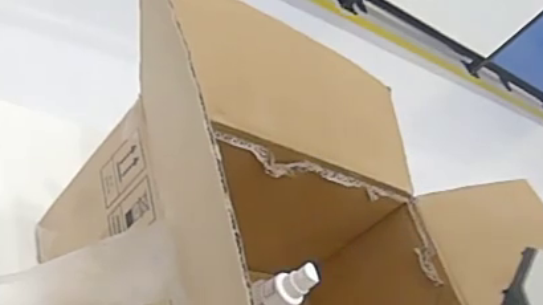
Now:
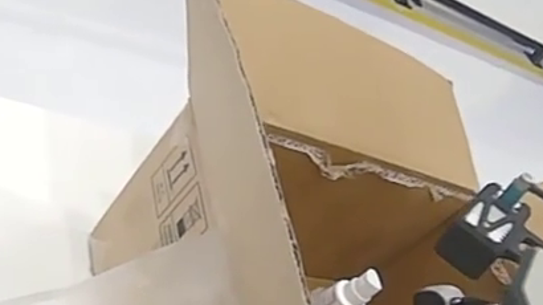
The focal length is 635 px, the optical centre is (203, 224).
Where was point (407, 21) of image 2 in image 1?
[351, 26]
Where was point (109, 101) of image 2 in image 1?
[56, 93]
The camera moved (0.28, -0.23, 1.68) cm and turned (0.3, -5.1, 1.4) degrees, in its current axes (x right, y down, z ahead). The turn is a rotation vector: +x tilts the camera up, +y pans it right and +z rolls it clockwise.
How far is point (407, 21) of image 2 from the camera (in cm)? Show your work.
Same point in image 1: (351, 26)
Lens distortion: small
Corrected for the turn = (351, 26) rotated by (-0.3, 5.1, -1.4) degrees = (407, 20)
Disparity in y = 20 - 21 = -1 px, too small to triangulate
Estimated depth ≈ 290.6 cm
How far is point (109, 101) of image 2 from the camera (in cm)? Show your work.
Same point in image 1: (56, 93)
Lens distortion: small
Corrected for the turn = (56, 93) rotated by (-0.3, 5.1, -1.4) degrees = (112, 101)
Disparity in x = 112 - 109 = 3 px, too small to triangulate
Estimated depth ≈ 160.4 cm
